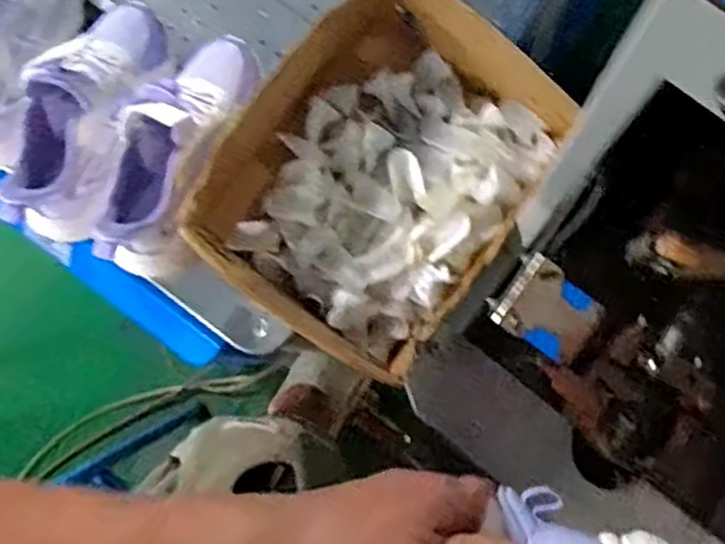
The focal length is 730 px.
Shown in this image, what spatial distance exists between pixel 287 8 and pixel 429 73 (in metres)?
0.22

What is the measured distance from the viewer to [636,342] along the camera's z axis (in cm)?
68.0

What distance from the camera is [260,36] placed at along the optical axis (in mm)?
826

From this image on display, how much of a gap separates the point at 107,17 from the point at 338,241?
317mm

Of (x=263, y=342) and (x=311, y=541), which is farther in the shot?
(x=263, y=342)

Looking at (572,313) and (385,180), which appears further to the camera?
(385,180)

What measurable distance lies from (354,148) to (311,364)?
0.73 metres

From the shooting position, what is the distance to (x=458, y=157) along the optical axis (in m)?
0.69

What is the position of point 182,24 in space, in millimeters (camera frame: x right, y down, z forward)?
(-209, -290, 849)

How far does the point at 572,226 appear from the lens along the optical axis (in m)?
0.51

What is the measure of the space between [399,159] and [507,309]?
9.02 inches

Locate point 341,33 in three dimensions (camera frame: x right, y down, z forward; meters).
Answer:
(-0.019, -0.217, 0.648)

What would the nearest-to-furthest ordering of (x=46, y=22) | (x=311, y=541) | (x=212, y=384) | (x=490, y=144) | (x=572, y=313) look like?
(x=311, y=541) < (x=572, y=313) < (x=490, y=144) < (x=46, y=22) < (x=212, y=384)

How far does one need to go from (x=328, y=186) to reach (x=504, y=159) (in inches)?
6.68

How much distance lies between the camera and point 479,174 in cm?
67.4

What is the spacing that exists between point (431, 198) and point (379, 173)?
0.177 ft

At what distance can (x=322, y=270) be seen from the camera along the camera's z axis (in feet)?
2.28

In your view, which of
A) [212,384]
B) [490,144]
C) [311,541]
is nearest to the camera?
[311,541]

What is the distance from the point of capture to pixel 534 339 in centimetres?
50.5

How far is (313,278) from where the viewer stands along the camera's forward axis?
69.5 cm

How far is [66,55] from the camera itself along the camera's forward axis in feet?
2.21

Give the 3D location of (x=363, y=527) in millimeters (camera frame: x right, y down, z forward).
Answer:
(2, 131, 398)

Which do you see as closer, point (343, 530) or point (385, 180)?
point (343, 530)
